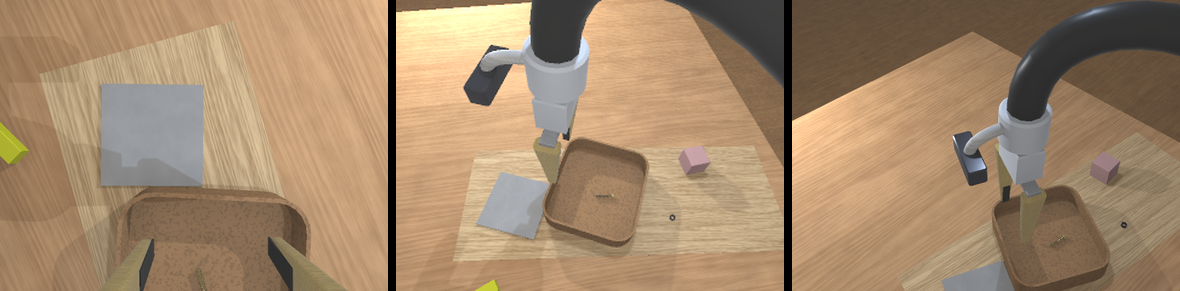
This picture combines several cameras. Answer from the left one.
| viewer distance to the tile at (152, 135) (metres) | 0.267 |
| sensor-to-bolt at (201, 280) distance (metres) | 0.261 |
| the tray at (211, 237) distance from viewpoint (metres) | 0.267 |
